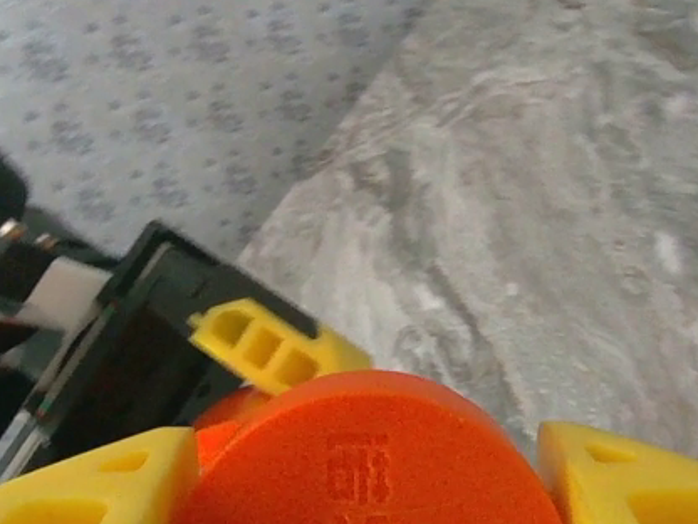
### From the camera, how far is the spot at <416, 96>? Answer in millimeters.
It's roughly 674 millimeters from the lens.

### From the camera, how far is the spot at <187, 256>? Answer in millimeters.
It's roughly 209 millimeters from the lens.

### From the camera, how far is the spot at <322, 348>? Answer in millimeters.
It's roughly 193 millimeters from the lens.

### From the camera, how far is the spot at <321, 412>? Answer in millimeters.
It's roughly 78 millimeters from the lens.

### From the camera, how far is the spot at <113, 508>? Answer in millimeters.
It's roughly 71 millimeters from the lens.

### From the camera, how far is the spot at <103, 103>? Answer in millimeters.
It's roughly 717 millimeters from the lens.

